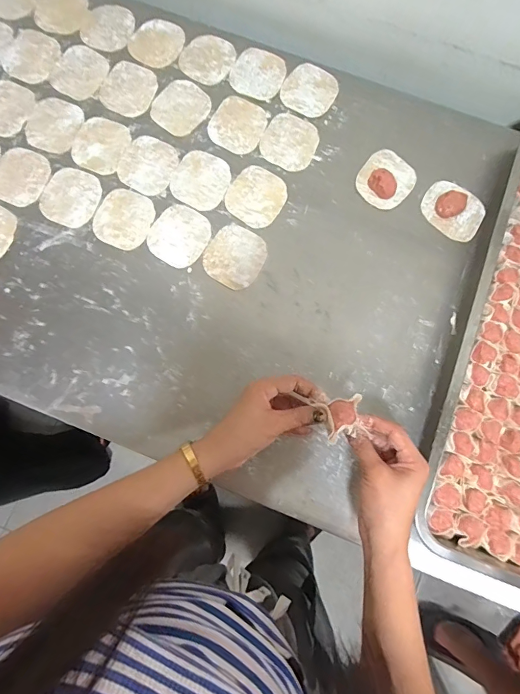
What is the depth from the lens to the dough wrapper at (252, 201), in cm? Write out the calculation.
Edges: (273, 174), (239, 221)
True span parallel to the image plane ≈ 8.0 cm
Apparent span = √((273 − 239)² + (221 − 174)²) = 58 px
Focal length ≈ 410 px
Distance from the camera = focal length × true span / apparent span = 410 × 8.0 / 58 = 56.6 cm
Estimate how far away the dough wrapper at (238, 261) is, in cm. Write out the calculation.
Edges: (251, 231), (218, 283)
True span parallel to the image plane ≈ 8.1 cm
Apparent span = √((251 − 218)² + (283 − 231)²) = 62 px
Distance from the camera = focal length × true span / apparent span = 410 × 8.1 / 62 = 53.6 cm
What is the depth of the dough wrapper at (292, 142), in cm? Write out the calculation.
Edges: (265, 130), (314, 155)
True span parallel to the image plane ≈ 7.9 cm
Apparent span = √((314 − 265)² + (155 − 130)²) = 55 px
Distance from the camera = focal length × true span / apparent span = 410 × 7.9 / 55 = 58.9 cm
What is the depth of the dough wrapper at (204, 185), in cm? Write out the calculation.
Edges: (213, 155), (188, 206)
True span parallel to the image plane ≈ 7.9 cm
Apparent span = √((213 − 188)² + (206 − 155)²) = 57 px
Distance from the camera = focal length × true span / apparent span = 410 × 7.9 / 57 = 56.8 cm
